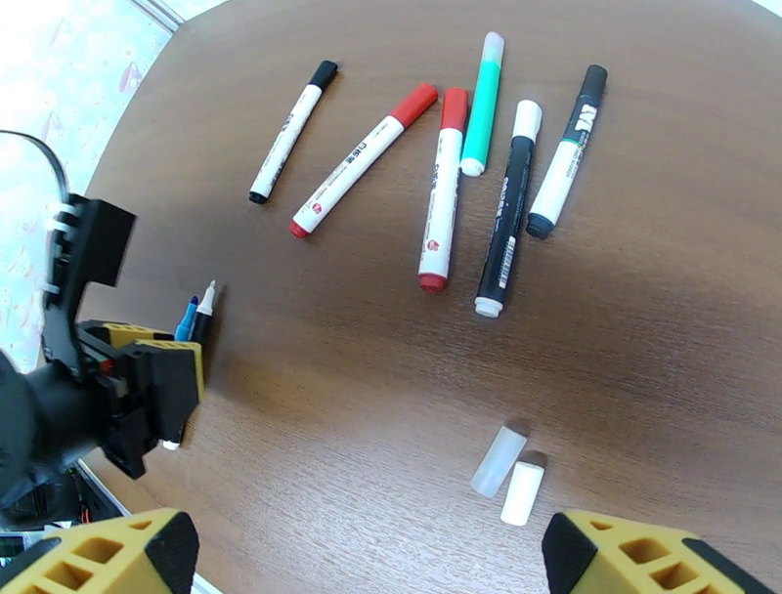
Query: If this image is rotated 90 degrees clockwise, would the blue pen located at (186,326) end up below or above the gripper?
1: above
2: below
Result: 1
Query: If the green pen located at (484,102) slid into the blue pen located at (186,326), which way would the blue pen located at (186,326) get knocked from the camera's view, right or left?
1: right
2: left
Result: 2
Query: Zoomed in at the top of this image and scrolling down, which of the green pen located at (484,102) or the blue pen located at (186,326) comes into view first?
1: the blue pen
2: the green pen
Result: 2
